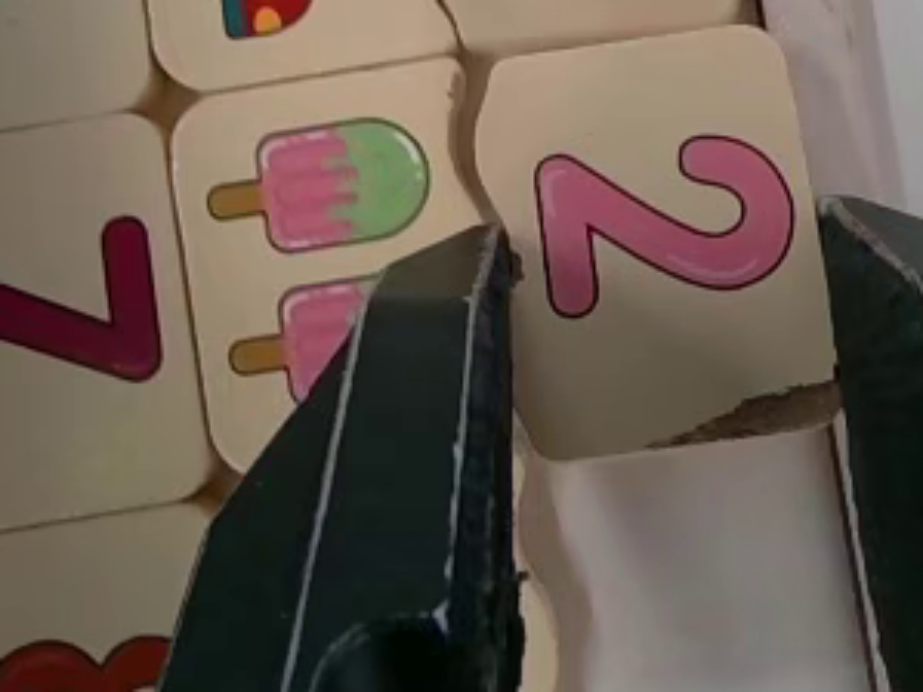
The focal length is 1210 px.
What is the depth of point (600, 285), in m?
0.105
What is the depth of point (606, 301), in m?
0.105
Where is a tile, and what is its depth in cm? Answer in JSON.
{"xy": [26, 248], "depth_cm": 10.9}
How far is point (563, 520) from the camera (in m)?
0.108
